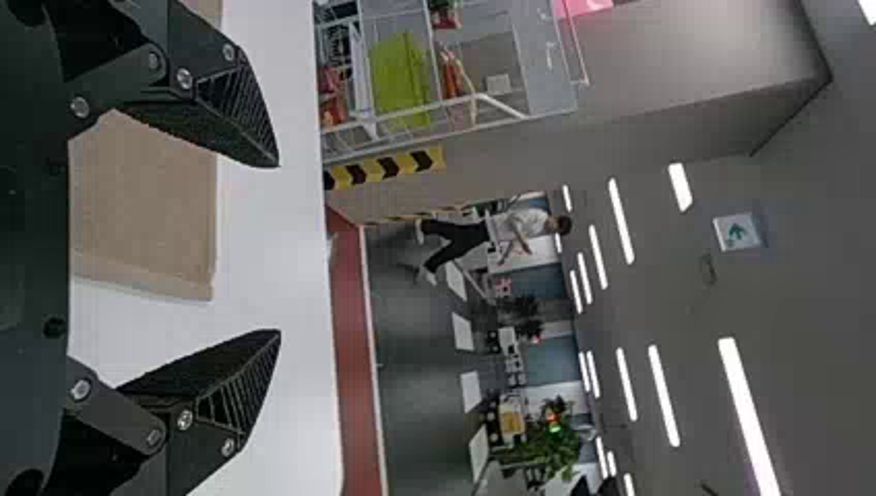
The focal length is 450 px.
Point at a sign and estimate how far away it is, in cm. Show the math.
Pixel: (738, 232)
Endpoints: (718, 236), (754, 229)
Apparent span = sqrt((754 - 718)^2 + (236 - 229)^2) = 37 px
Physical span: about 23.0 cm
Depth = focal length * physical span / apparent span = 450 * 23.0 / 37 = 279.7 cm
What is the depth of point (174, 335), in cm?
38.6
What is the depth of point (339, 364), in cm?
270.3
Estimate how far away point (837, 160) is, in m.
2.180
